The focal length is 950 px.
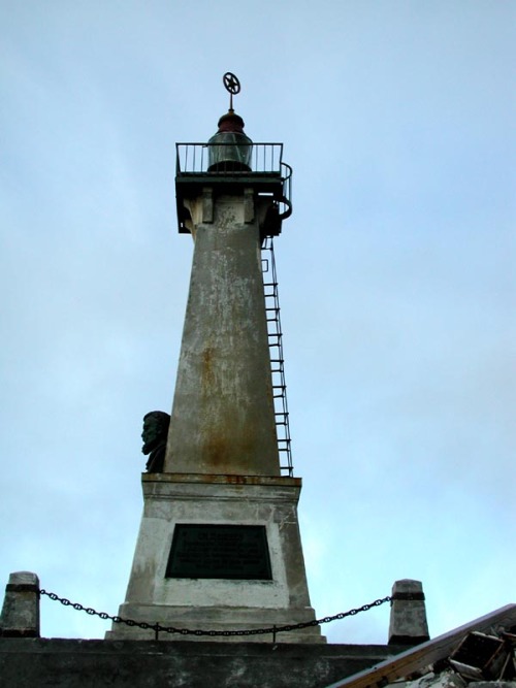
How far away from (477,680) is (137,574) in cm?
578

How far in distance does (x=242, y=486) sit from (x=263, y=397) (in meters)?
1.76

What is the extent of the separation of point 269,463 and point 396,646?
4.04 m

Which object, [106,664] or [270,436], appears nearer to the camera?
[106,664]

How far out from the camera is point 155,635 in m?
12.0

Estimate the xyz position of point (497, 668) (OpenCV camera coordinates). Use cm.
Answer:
(214, 290, 845)

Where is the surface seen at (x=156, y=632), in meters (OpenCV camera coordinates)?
(-1.22, 3.48, 11.43)

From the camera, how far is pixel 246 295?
16.0m

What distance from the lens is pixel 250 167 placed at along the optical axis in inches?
715

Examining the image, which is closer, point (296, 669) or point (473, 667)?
point (473, 667)

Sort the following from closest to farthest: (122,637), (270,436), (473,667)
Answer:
(473,667) → (122,637) → (270,436)

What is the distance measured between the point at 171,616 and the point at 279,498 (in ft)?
7.66

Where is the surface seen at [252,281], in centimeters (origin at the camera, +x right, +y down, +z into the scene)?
(-10, -107, 1617)

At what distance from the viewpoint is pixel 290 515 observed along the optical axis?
44.3ft

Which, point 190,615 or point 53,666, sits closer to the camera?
point 53,666

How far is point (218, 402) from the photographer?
14742mm

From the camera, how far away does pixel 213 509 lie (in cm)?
1344

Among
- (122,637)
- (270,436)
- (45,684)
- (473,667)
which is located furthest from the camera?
(270,436)

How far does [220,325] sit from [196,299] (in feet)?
2.28

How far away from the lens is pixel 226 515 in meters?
13.4

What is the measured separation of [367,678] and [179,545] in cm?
466

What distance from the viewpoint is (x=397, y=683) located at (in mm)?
8828

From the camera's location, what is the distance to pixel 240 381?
589 inches
